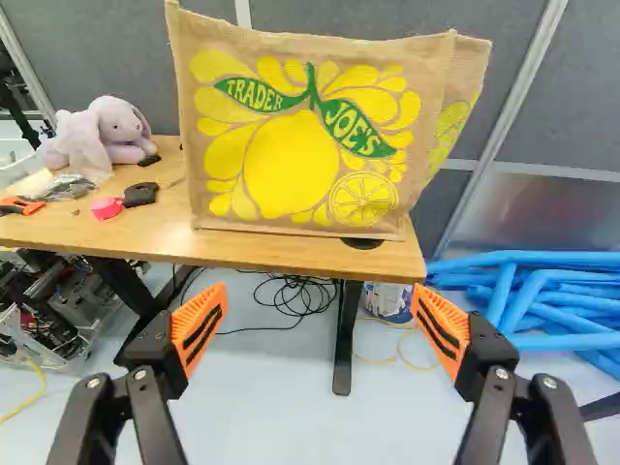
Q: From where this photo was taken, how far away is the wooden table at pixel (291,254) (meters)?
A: Approximately 0.431 meters
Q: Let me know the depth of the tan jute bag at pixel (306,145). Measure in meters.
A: Approximately 0.410 meters
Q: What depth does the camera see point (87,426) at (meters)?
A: Approximately 0.083 meters
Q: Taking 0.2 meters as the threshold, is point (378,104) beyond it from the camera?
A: Yes
